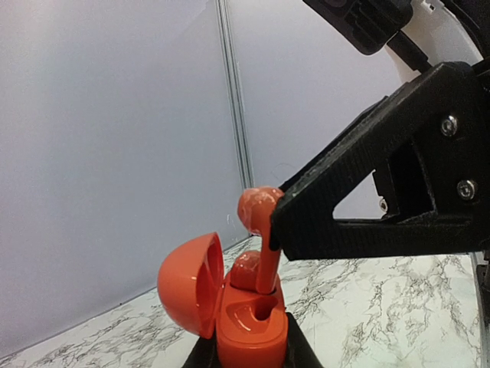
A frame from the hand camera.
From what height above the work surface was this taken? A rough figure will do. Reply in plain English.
The camera is at 13 inches.
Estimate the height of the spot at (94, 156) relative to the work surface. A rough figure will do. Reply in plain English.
It's 14 inches up.
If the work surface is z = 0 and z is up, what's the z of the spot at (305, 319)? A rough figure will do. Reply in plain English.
Its height is 0 inches.
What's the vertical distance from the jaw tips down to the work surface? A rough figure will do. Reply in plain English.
The drop is 10 inches.
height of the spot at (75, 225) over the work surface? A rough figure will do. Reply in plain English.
Its height is 8 inches.
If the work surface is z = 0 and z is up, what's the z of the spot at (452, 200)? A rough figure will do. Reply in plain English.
Its height is 12 inches.
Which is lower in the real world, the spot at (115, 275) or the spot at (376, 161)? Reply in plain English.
It's the spot at (115, 275).
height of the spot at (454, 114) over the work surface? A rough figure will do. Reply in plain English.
Its height is 13 inches.
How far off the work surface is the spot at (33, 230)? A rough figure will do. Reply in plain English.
Its height is 9 inches.
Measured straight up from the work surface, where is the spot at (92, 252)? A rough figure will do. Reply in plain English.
It's 6 inches up.
